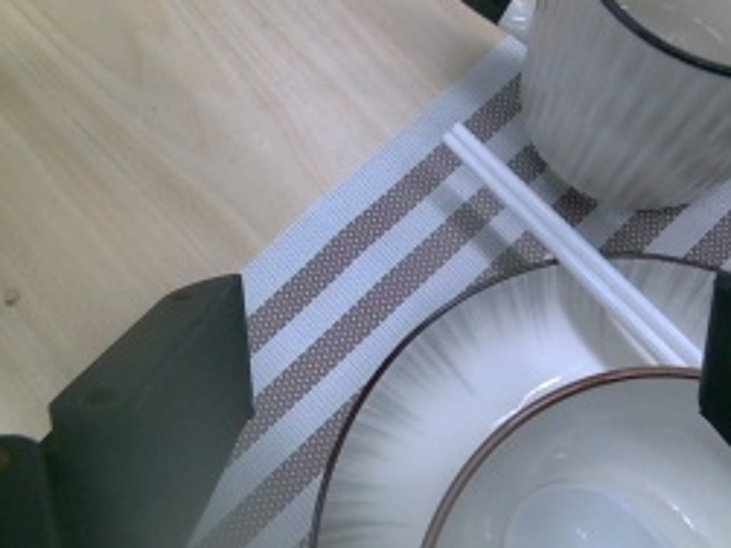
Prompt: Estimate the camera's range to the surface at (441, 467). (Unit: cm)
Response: I'd estimate 20.1 centimeters.

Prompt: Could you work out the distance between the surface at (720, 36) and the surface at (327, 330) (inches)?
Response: I'd say 7.0 inches.

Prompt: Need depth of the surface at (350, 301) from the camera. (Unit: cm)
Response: 22.4 centimeters.

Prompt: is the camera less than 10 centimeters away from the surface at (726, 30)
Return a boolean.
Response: false

